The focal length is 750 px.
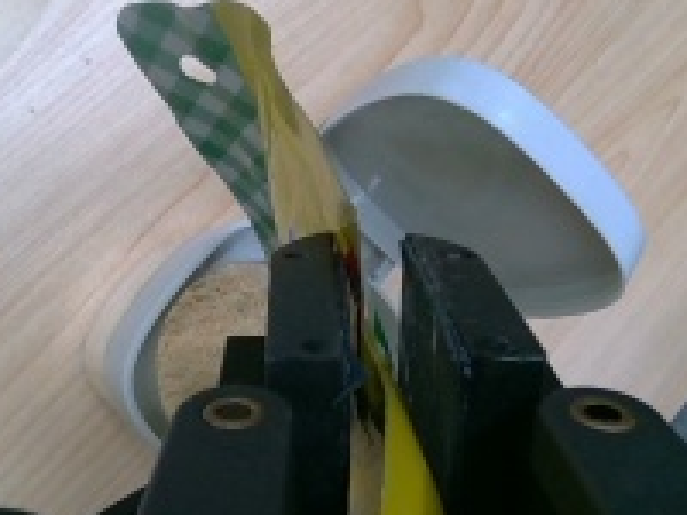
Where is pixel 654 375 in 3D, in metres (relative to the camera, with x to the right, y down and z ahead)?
(0.162, 0.062, 0.398)

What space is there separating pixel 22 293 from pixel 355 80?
0.551 feet

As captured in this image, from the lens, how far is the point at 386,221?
0.212m

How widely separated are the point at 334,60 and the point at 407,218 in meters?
0.150

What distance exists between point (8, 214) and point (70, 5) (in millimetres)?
85

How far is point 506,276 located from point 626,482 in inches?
5.40

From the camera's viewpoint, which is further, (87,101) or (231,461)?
(87,101)

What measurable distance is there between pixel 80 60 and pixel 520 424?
255 millimetres

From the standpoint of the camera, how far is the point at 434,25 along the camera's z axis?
355 mm

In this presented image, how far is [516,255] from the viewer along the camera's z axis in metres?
0.190

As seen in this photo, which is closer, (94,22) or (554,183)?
(554,183)

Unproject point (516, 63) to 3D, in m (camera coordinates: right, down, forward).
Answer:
(0.084, -0.094, 0.373)

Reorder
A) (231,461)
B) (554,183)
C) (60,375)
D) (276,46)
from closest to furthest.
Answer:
(231,461) < (554,183) < (60,375) < (276,46)

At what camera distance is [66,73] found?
0.284 meters

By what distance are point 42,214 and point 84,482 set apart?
0.339 feet

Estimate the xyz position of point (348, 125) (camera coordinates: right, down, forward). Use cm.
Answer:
(0.1, -3.1, 17.8)

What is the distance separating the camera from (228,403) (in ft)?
0.247

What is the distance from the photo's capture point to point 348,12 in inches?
13.26

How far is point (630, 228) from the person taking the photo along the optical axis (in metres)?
0.158

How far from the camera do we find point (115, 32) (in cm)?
29.2

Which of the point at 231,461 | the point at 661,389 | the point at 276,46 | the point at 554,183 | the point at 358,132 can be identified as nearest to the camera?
the point at 231,461

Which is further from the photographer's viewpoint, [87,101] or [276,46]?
[276,46]

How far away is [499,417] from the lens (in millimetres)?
82
